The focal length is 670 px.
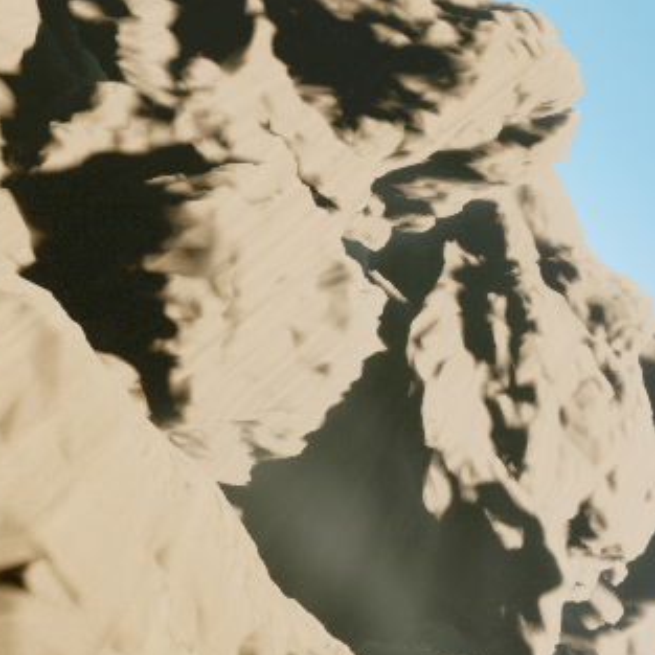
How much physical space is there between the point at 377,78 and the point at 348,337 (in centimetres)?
1562

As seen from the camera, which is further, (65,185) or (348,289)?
(348,289)

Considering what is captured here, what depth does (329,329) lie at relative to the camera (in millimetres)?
40603

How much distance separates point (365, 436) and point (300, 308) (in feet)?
36.2

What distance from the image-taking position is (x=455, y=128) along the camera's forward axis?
38.9 metres

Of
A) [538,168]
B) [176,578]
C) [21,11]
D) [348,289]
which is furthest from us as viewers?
[538,168]

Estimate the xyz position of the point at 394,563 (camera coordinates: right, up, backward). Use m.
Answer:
(4.35, -13.72, -43.71)

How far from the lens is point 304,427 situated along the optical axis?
41757 mm

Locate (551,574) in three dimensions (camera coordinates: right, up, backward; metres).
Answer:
(13.19, -13.85, -40.98)

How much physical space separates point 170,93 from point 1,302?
1043 inches

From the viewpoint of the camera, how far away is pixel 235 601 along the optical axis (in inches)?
416

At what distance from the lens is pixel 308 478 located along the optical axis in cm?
4302

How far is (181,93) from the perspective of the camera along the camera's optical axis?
33399 millimetres

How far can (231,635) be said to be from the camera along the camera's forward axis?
1026 centimetres

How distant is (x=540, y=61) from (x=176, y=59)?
22.4 metres

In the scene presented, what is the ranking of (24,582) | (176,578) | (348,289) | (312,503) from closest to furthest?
(24,582) < (176,578) < (348,289) < (312,503)

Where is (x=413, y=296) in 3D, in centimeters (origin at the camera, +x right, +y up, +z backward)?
(734, 289, -5597)

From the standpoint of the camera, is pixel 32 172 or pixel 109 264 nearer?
pixel 32 172

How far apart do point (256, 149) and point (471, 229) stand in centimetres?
3260

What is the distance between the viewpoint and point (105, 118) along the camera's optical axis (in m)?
32.0

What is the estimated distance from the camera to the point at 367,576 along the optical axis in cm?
4370

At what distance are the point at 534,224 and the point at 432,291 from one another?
19.8 metres
